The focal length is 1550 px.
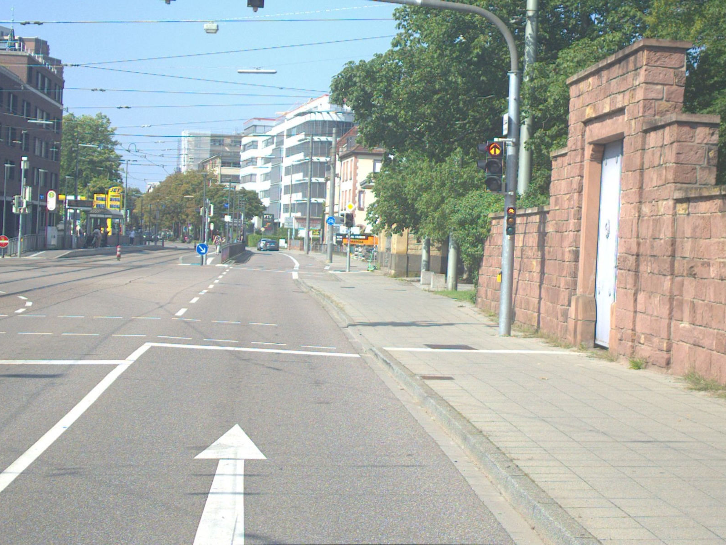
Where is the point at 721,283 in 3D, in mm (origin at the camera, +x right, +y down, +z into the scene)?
(3601, 110, 15632)

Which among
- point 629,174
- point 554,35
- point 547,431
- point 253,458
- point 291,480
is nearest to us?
point 291,480

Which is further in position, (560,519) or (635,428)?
(635,428)

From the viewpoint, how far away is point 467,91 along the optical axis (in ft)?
119

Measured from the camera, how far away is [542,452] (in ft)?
33.9

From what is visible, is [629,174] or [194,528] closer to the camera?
[194,528]

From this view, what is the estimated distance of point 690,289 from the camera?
1694 cm

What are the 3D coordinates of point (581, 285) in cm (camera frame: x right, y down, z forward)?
(318, 20, 2259)

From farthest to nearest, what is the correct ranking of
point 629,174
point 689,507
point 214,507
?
point 629,174 → point 214,507 → point 689,507

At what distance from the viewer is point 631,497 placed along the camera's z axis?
8.69m

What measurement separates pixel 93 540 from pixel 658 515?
293cm

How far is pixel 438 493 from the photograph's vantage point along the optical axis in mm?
9441

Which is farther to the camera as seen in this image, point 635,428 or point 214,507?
point 635,428

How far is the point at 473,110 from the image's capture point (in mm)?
36846

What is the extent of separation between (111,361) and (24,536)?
31.8 feet

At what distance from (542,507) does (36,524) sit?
8.84ft

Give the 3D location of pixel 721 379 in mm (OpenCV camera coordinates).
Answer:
(3541, 1043, 15350)

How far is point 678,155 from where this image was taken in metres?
17.5

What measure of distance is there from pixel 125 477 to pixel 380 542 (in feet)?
8.36

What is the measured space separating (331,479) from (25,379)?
21.8ft

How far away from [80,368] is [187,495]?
7.92 metres

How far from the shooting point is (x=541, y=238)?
2719 centimetres

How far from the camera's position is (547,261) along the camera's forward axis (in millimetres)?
26469
